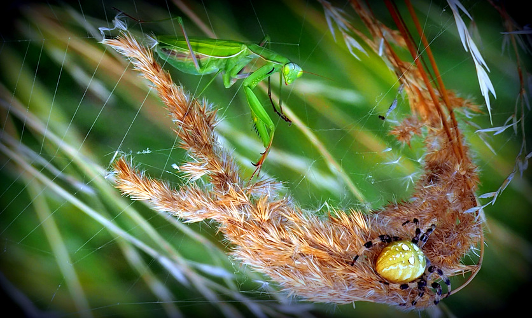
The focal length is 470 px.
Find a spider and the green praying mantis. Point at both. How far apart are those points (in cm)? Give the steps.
Spider: pixel (407, 263), depth: about 12.9 cm
Green praying mantis: pixel (232, 70), depth: about 13.0 cm
Offset in the image plane: about 7.1 cm
Depth offset = 13.0 - 12.9 = 0.1 cm
Distance = sqrt(offset in the image plane^2 + depth offset^2) = sqrt(7.1^2 + 0.1^2) = 7.1 cm
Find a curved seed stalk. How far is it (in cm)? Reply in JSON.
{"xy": [296, 228], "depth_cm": 13.3}
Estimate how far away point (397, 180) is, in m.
0.14
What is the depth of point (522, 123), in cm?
13.5
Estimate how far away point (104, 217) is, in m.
0.14
